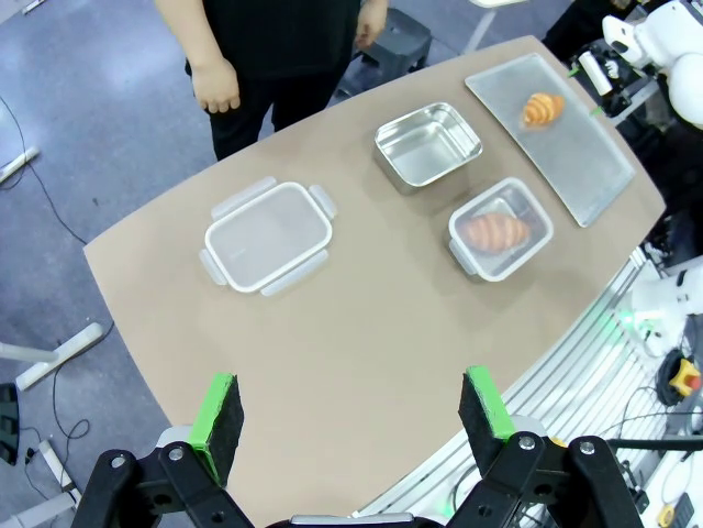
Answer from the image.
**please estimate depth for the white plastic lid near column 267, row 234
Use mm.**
Maybe 622 millimeters.

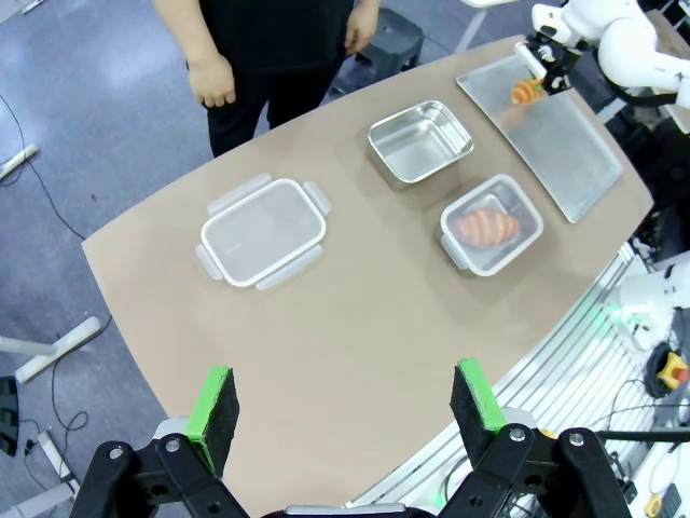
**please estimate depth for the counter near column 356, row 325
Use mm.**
Maybe 610 millimeters.

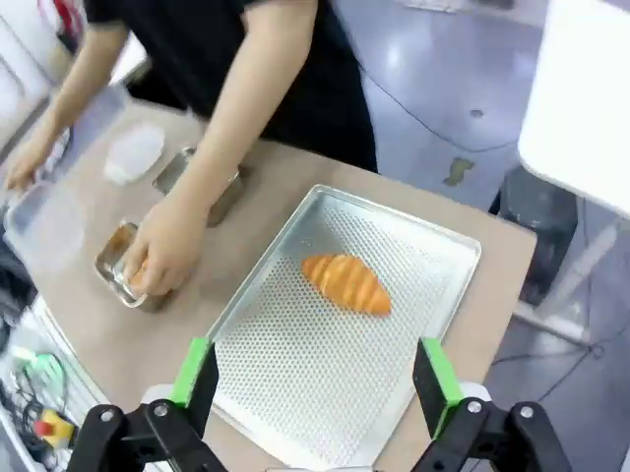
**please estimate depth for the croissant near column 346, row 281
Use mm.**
Maybe 483 millimeters.

